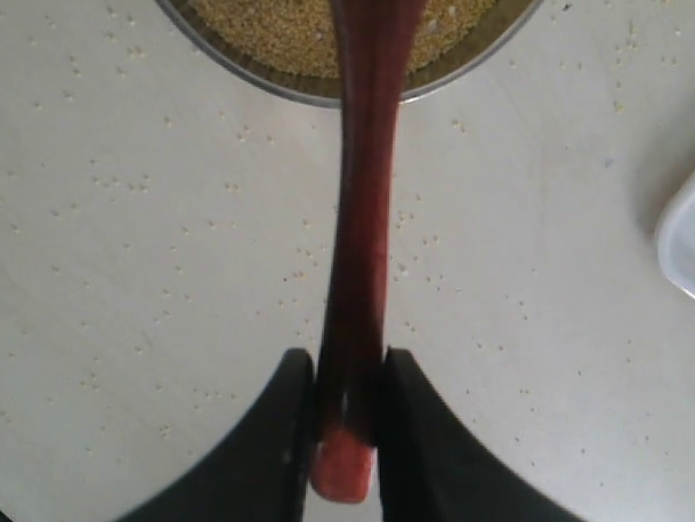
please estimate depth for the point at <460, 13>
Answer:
18.7 centimeters
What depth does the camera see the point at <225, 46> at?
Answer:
17.0 centimeters
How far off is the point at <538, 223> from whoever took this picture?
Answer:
27.7 centimeters
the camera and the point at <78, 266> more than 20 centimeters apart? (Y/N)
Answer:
Y
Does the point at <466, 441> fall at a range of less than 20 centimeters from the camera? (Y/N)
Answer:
Y
